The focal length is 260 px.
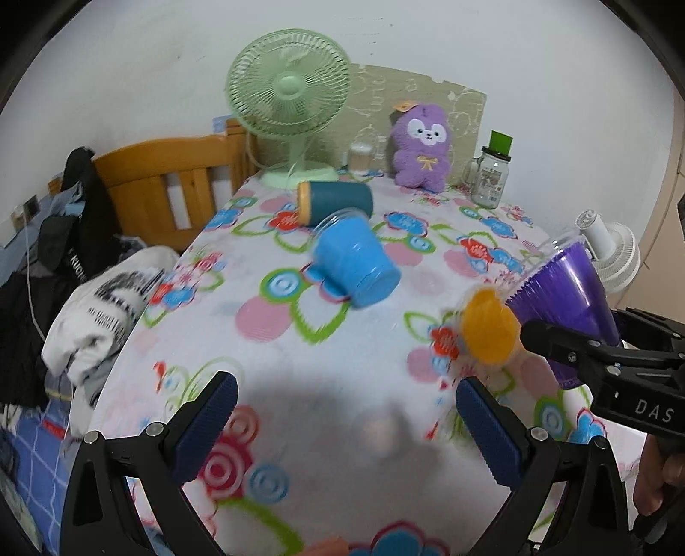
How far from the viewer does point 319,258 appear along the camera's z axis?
10.51 inches

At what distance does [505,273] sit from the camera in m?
0.337

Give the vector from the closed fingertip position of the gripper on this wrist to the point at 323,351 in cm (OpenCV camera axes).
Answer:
(-1.8, 1.2, 9.5)

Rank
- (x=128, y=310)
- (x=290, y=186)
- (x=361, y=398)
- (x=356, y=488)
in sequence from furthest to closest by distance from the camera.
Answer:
(x=290, y=186) > (x=128, y=310) > (x=361, y=398) > (x=356, y=488)

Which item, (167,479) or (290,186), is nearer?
(167,479)

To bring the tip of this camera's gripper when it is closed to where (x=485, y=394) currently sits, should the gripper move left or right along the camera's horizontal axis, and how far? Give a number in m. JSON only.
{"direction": "right", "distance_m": 0.057}

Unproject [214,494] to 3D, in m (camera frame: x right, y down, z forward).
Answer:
(-0.088, 0.134, 0.125)

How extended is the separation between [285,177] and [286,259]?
0.267 metres

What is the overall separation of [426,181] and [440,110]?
0.658 ft

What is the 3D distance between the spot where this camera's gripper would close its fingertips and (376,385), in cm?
8.6

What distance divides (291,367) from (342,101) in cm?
44.1

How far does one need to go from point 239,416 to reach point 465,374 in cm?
19.4

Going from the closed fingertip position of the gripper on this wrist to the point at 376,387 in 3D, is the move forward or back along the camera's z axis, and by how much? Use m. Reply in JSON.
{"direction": "forward", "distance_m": 0.073}

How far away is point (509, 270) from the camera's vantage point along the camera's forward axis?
343 mm

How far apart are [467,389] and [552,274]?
3.13 inches

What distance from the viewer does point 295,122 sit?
376 mm

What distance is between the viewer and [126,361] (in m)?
0.187

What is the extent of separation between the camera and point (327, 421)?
17.9 centimetres

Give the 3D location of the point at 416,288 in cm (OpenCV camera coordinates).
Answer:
(8.2, -1.1, 29.5)

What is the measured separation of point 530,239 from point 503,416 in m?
0.527

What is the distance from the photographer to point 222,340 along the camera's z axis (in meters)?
0.223

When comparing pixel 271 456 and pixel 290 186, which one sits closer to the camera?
pixel 271 456

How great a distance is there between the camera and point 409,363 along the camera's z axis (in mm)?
221

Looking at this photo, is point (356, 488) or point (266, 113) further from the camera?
point (266, 113)

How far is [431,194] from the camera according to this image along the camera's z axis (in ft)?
1.752

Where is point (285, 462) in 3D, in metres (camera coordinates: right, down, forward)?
(-0.041, 0.113, 0.153)

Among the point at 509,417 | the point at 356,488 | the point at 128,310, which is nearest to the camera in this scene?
the point at 509,417
